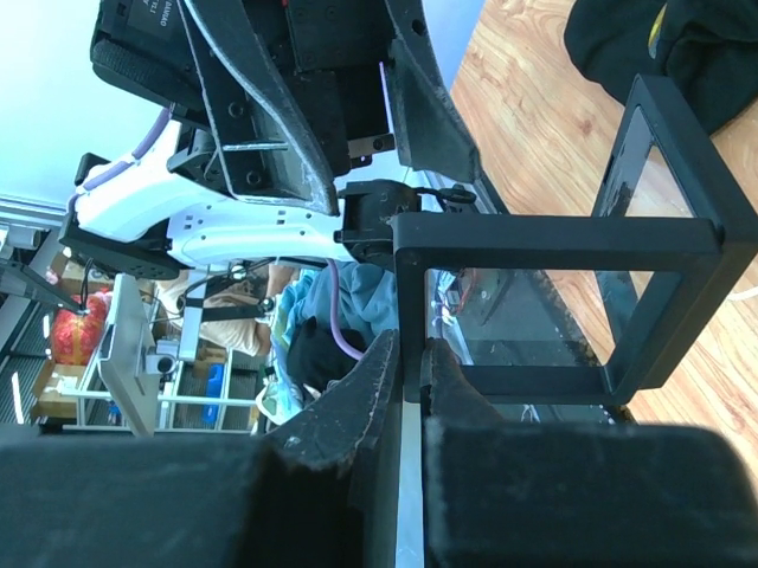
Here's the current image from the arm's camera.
sideways move needed to align with the garment @ (724, 38)? Round it. Right 6 inches.
If I'm looking through this camera, how far away is the garment @ (724, 38)? Round it. Roughly 11 inches.
